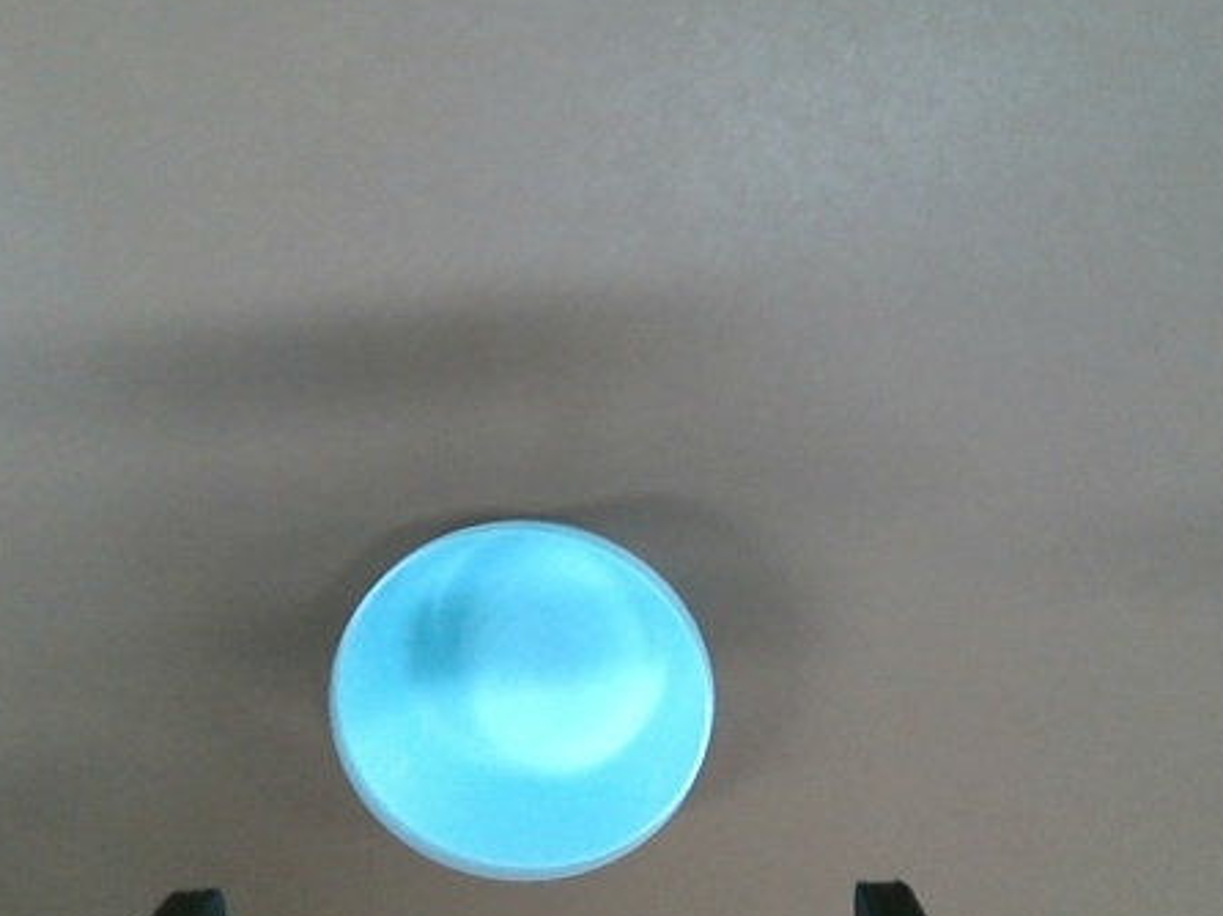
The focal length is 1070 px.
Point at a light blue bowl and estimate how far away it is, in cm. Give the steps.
Position in the image: (525, 692)
Edge pixels: (333, 700), (711, 700)
Apparent size = 711 − 333 = 378 px
Real size ≈ 12.1 cm
Depth = focal length × real size ÷ apparent size = 1070 × 12.1 ÷ 378 = 34.3 cm
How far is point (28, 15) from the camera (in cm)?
32.1
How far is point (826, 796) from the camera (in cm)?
38.6
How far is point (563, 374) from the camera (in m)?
0.348
